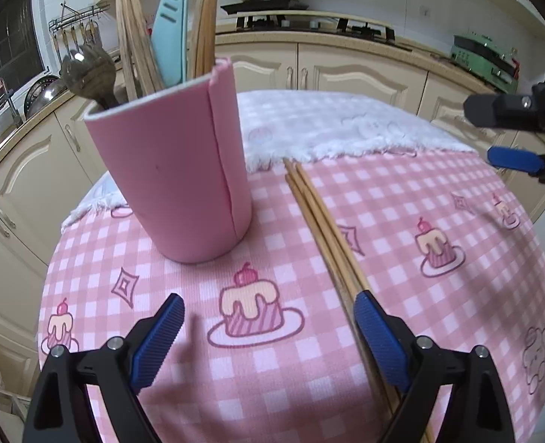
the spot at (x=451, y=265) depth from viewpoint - 13.4 centimeters
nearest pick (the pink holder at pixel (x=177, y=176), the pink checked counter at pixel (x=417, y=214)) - the pink holder
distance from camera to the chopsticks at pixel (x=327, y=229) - 15.6 centimeters
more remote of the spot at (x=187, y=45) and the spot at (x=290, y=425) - the spot at (x=187, y=45)
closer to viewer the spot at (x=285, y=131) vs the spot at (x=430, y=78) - the spot at (x=285, y=131)
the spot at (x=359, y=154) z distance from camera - 21.5 centimeters
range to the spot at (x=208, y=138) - 9.2 centimeters
